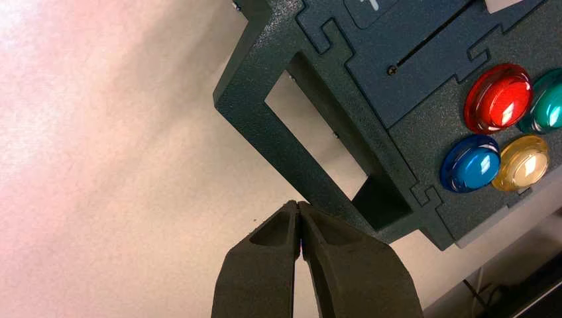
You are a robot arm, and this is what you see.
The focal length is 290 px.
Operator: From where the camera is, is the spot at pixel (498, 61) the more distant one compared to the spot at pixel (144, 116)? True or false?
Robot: False.
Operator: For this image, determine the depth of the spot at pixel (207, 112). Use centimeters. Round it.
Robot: 18 centimetres.
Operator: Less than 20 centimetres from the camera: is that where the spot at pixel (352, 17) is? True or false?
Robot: True.
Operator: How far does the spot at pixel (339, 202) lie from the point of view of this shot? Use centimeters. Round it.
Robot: 13 centimetres.
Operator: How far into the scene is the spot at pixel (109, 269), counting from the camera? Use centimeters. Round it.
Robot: 21 centimetres.
